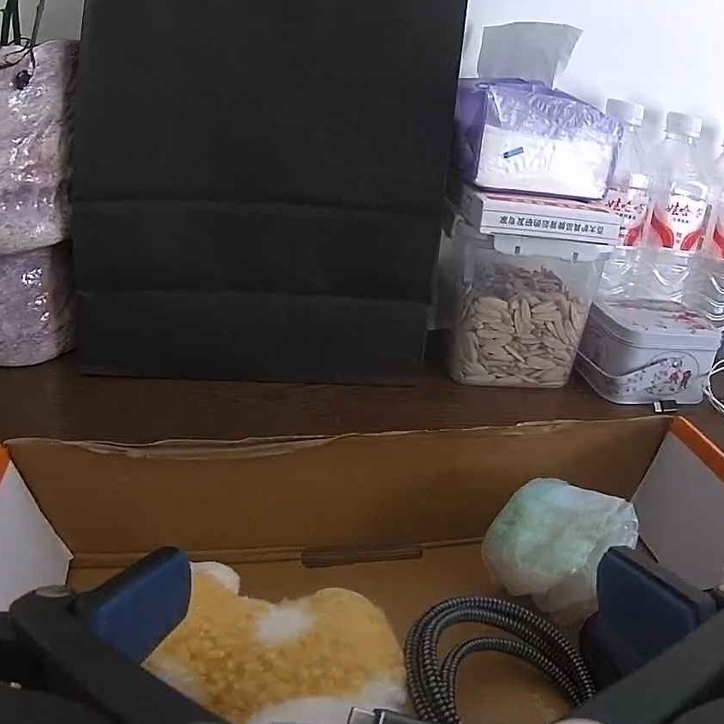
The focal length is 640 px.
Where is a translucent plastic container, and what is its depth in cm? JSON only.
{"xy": [525, 293], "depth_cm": 44.4}
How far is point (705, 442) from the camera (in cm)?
28.7
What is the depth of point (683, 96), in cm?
48.9
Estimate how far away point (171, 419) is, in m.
0.397
